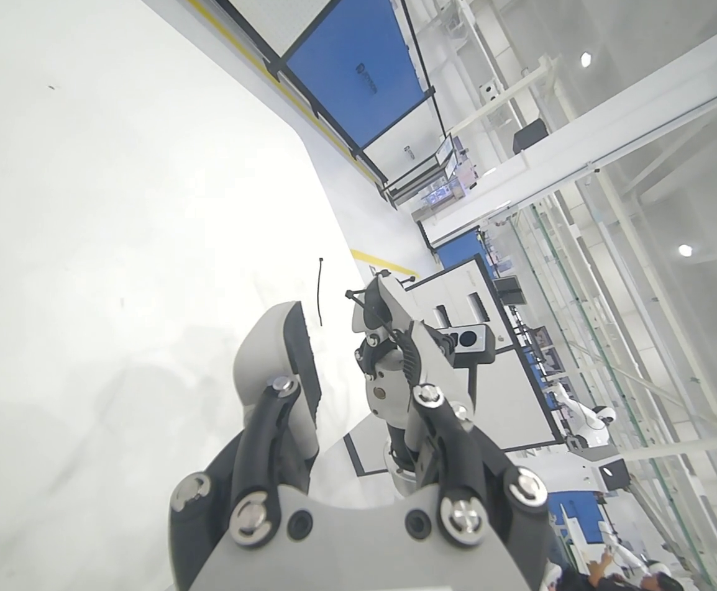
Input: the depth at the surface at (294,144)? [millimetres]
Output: Approximately 577 mm.
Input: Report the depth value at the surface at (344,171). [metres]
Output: 2.689 m, roughly.
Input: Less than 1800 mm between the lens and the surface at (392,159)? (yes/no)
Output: no
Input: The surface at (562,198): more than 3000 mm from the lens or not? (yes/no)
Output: yes
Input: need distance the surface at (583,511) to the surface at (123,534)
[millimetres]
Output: Close to 3737 mm.
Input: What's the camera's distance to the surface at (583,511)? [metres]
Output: Looks like 2.397 m.
